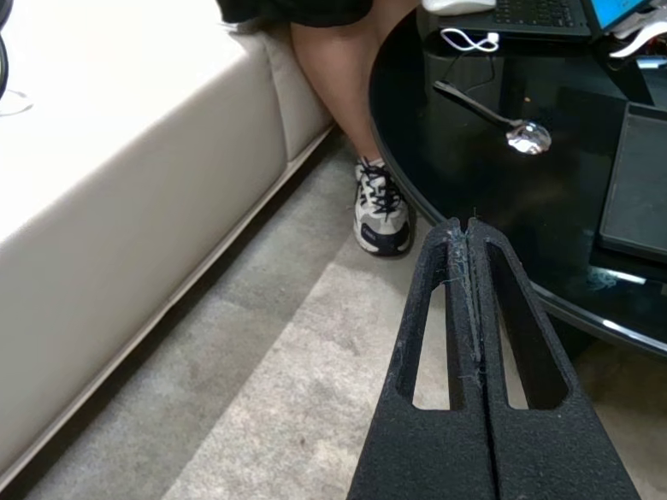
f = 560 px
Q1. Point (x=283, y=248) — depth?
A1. 121 cm

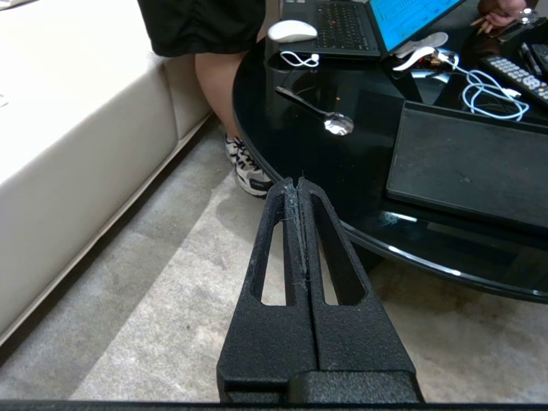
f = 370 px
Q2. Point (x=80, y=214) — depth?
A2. 82 cm

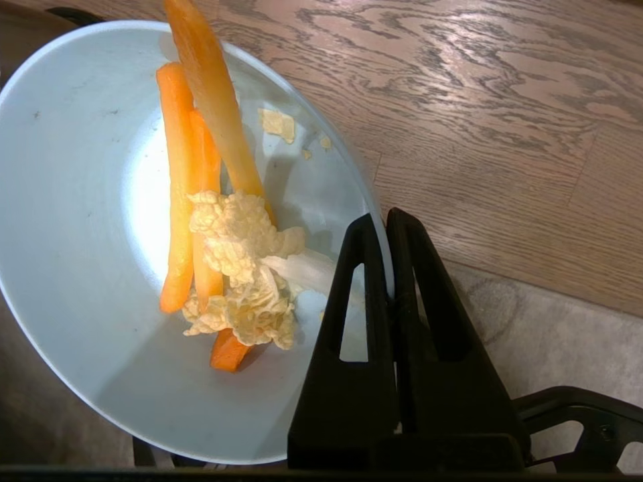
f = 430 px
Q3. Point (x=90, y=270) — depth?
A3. 16 cm

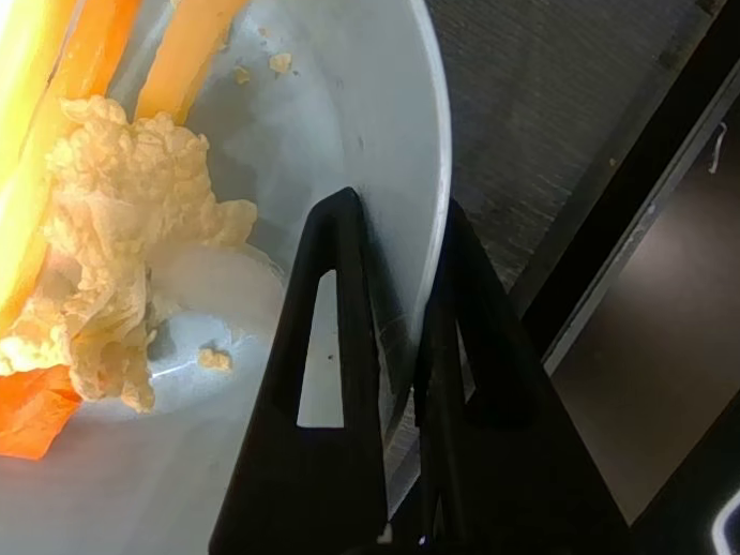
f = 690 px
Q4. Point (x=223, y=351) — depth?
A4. 15 cm

